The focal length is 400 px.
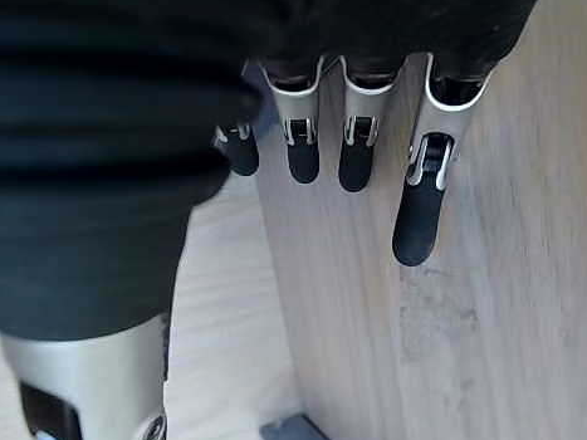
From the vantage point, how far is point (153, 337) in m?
0.07

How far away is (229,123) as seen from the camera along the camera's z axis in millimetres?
64

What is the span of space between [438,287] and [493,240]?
0.126 feet

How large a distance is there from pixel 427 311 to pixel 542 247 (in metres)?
0.07

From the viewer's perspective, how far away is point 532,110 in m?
0.12

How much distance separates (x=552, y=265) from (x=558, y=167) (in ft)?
0.10

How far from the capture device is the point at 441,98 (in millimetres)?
122

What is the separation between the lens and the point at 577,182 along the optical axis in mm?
115

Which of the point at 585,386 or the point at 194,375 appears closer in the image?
the point at 585,386

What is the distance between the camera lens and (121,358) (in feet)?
0.22

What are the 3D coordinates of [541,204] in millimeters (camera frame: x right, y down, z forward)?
(76, -4, 126)

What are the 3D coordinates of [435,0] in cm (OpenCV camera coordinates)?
(2.4, -3.7, 7.2)

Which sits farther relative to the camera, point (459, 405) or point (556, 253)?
point (459, 405)

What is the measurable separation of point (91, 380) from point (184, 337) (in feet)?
0.99

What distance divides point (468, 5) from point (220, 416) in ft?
1.24

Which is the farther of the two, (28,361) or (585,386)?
(585,386)

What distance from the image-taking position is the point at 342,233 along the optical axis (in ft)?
0.79

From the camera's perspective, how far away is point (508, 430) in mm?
156

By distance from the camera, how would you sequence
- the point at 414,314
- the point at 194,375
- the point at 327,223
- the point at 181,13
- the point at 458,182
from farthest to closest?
the point at 194,375
the point at 327,223
the point at 414,314
the point at 458,182
the point at 181,13

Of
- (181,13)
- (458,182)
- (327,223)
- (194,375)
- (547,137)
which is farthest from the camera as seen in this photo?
(194,375)

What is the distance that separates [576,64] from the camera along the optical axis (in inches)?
4.35

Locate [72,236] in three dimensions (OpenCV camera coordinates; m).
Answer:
(-0.029, 0.002, 0.051)

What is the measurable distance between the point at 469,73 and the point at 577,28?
30mm
